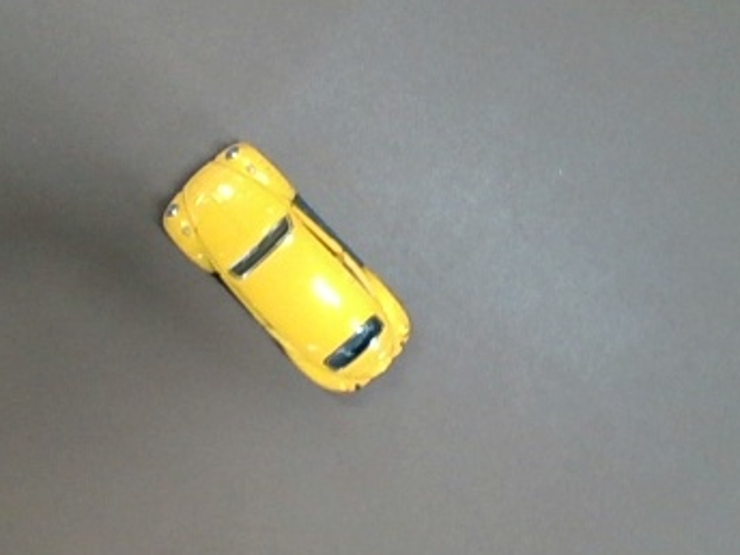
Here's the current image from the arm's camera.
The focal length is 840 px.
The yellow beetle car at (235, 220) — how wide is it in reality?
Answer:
1.7 inches
